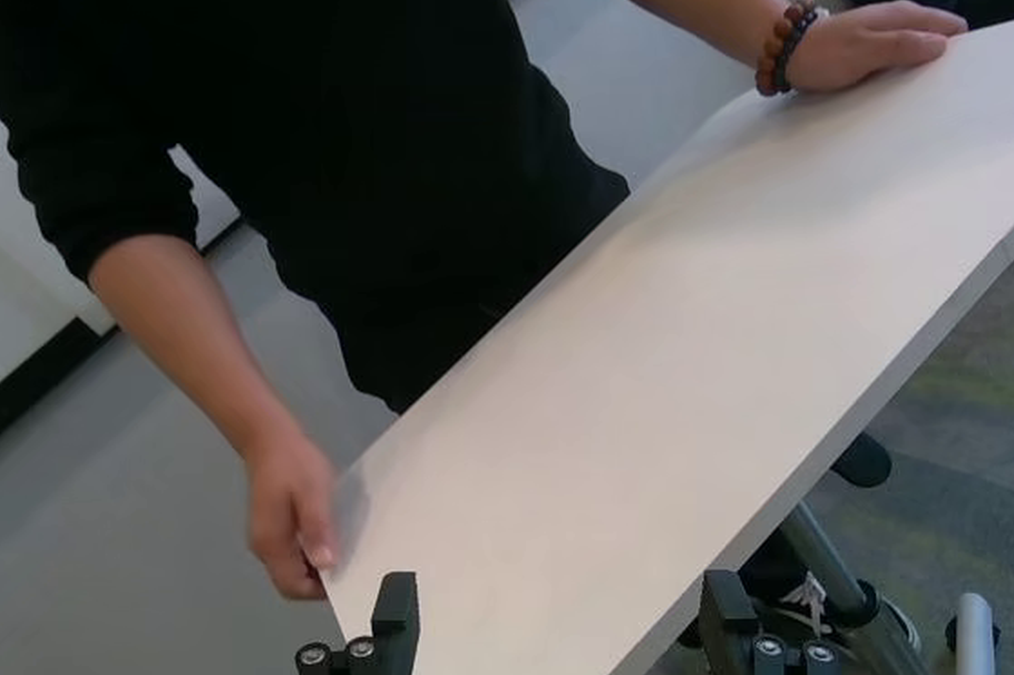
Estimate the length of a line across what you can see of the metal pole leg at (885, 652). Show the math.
True span ≈ 4.4 cm
Edges: (867, 666), (905, 639)
Span in the image = √((905 - 867)² + (666 - 639)²) = 47 px
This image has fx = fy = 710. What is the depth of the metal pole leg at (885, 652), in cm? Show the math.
Distance = focal length · true span / span in the image = 710 · 4.4 / 47 = 66.5 cm
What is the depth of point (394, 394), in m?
0.871
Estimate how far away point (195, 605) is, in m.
1.282
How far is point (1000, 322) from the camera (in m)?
1.370
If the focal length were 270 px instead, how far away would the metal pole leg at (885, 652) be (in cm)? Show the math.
Distance = focal length · true span / span in the image = 270 · 4.4 / 47 = 25.3 cm
